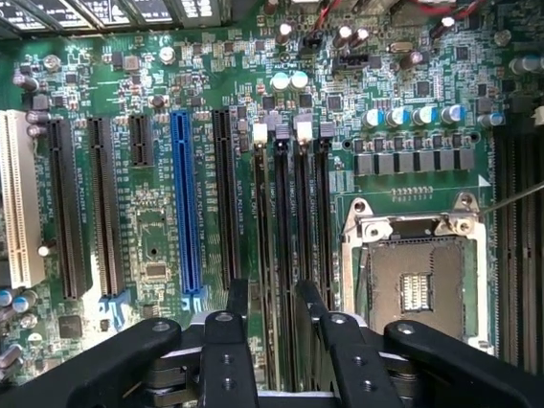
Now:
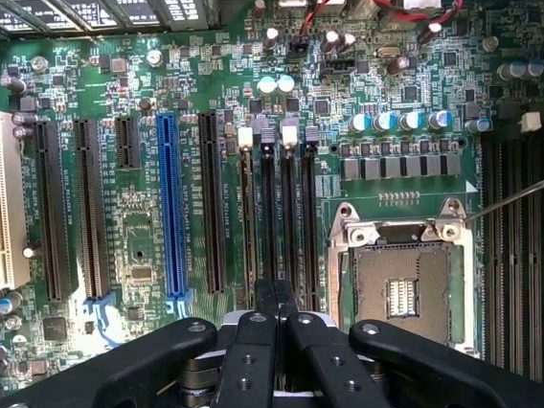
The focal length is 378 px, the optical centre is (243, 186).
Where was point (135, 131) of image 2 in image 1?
[149, 129]
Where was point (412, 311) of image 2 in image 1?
[425, 306]
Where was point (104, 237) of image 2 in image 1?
[118, 234]
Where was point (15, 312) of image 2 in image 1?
[31, 311]
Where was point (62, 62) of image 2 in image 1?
[75, 60]
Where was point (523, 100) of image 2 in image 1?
[535, 93]
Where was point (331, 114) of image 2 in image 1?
[344, 110]
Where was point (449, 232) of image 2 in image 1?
[463, 226]
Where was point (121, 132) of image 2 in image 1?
[134, 130]
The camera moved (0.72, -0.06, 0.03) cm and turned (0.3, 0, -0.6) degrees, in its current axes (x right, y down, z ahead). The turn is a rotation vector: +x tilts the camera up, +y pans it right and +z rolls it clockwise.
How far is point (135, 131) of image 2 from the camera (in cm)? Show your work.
Same point in image 1: (149, 129)
Lens distortion: small
Corrected for the turn = (149, 129) rotated by (-0.3, 0, 0.6) degrees = (150, 130)
Shift in x = 150 - 135 = 15 px
Pixels from centre = 150 - 243 = -93 px
Depth = (focal length * move right - pixels from centre * move ahead) / shift = (378 * 0.72 - (-93) * 0.03) / 15 = (272.16 - (-2.79)) / 15 = 274.95 / 15 = 18.3 cm
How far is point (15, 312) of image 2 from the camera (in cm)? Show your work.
Same point in image 1: (31, 311)
Lens distortion: small
Corrected for the turn = (31, 311) rotated by (-0.3, 0, 0.6) degrees = (29, 311)
Shift in x = 29 - 15 = 14 px
Pixels from centre = 29 - 243 = -214 px
Depth = (focal length * move right - pixels from centre * move ahead) / shift = (378 * 0.72 - (-214) * 0.03) / 14 = (272.16 - (-6.42)) / 14 = 278.58 / 14 = 19.9 cm
